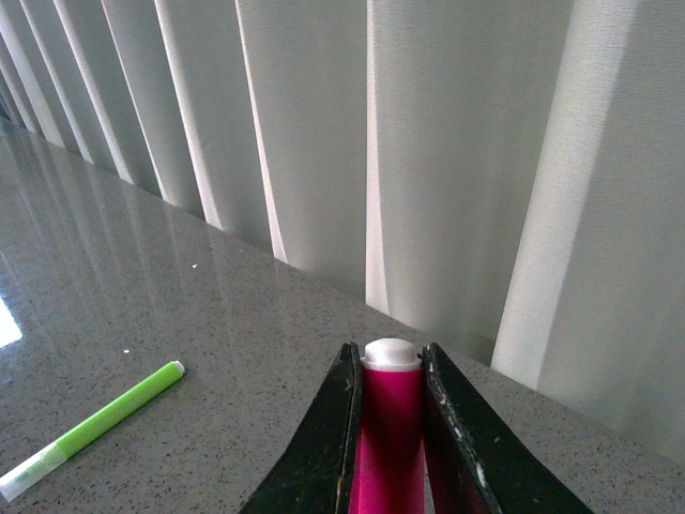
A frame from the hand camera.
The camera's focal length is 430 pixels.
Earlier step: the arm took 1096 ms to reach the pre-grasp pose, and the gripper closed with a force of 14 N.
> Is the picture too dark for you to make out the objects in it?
No, it is bright enough
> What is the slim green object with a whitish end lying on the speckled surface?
A marker or pen
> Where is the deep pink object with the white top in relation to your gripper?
It is between the two dark fingers of your gripper.
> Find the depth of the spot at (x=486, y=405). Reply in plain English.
The camera depth at the spot at (x=486, y=405) is 3.0 inches.
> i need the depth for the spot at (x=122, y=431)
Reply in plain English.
The depth of the spot at (x=122, y=431) is 12.7 inches.
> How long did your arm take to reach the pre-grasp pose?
1096 ms
